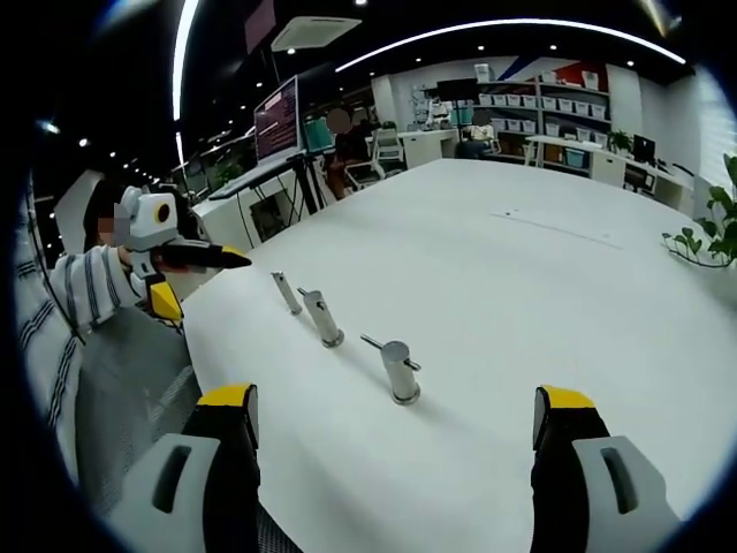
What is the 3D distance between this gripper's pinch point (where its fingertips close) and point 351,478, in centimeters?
9.5

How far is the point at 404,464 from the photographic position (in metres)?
0.147

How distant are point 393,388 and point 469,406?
66 millimetres

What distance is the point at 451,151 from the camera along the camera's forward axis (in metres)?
3.277

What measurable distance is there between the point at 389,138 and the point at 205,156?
4.143 metres

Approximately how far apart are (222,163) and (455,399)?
5969 millimetres

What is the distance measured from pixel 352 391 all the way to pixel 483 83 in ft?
18.737

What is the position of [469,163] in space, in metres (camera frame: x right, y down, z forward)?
(0.355, -0.499, 0.897)

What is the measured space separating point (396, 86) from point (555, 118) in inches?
149.29

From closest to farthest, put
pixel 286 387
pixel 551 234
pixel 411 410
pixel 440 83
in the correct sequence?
pixel 411 410, pixel 286 387, pixel 551 234, pixel 440 83

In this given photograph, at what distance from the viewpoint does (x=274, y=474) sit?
0.145 meters

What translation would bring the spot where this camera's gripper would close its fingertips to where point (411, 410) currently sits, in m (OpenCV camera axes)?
(0.019, 0.046, 0.059)

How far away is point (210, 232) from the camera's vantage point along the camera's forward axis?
5.240ft

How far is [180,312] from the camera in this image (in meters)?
0.153

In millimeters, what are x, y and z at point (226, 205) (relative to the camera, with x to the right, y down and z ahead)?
(-1245, -602, 1566)

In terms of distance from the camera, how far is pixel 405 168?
10.953ft

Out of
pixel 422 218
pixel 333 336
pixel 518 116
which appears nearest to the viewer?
pixel 333 336

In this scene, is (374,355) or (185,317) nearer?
(374,355)

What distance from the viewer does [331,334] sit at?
0.830ft

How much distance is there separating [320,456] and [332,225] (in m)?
0.483

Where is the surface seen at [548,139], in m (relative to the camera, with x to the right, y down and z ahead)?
(1.929, -1.670, 2.028)

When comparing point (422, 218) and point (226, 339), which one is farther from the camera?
point (422, 218)

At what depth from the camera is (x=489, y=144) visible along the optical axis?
10.808 ft

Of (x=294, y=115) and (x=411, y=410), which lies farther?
(x=294, y=115)

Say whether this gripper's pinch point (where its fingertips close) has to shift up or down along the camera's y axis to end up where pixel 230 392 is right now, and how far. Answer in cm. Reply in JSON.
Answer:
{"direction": "up", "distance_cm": 2.3}

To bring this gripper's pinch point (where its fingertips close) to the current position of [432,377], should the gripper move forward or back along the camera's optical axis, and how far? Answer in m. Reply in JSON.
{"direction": "forward", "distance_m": 0.083}

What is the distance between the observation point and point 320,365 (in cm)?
24.0
